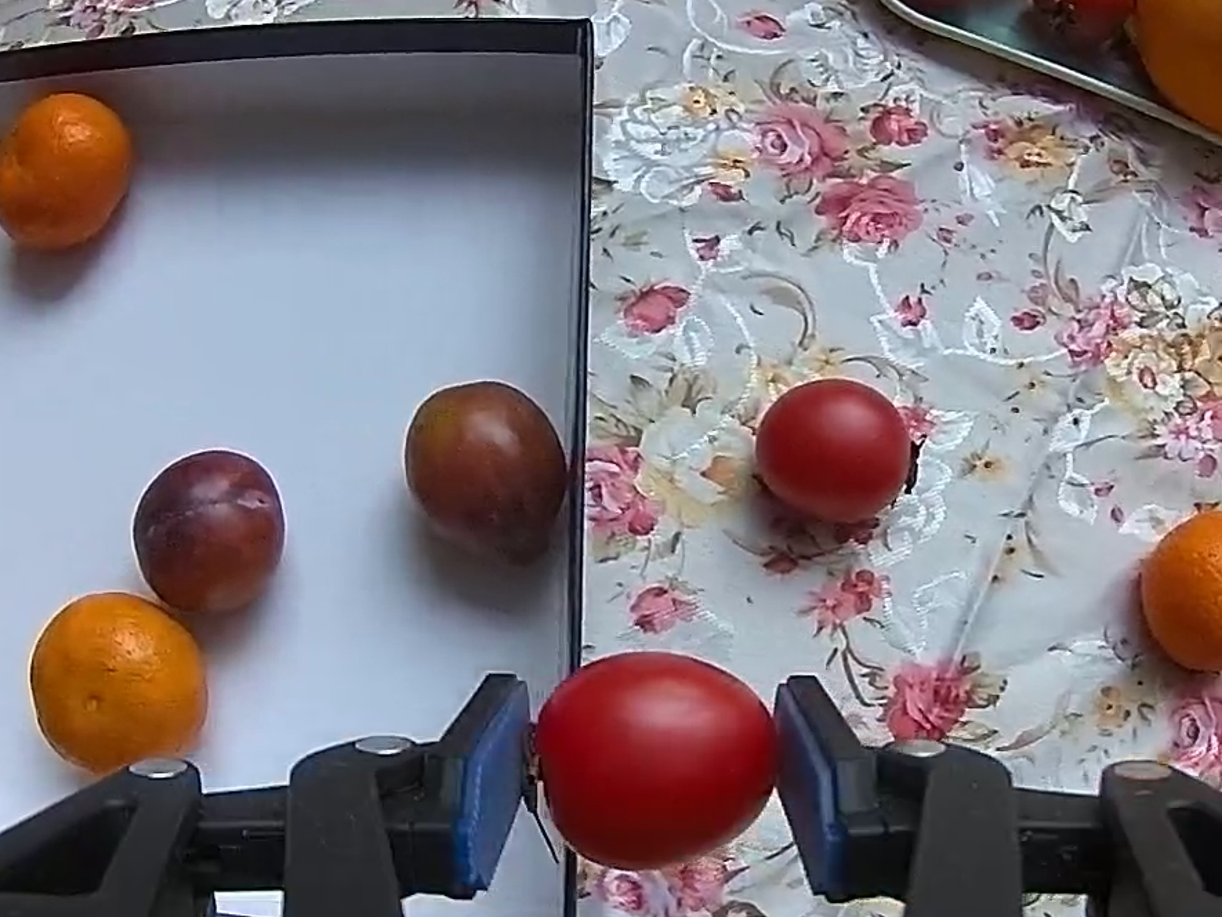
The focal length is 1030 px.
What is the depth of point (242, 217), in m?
0.26
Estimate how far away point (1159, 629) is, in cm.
23.4
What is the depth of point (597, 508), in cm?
24.5
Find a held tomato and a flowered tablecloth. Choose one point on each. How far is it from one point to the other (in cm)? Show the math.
Held tomato: at (657, 758), depth ≈ 13.0 cm
Flowered tablecloth: at (1065, 334), depth ≈ 26.8 cm
Difference across the image ≈ 13.4 cm
Depth difference = 26.8 - 13.0 = 13.8 cm
Distance = sqrt(difference across the image^2 + depth difference^2) = sqrt(13.4^2 + 13.8^2) = 19.2 cm
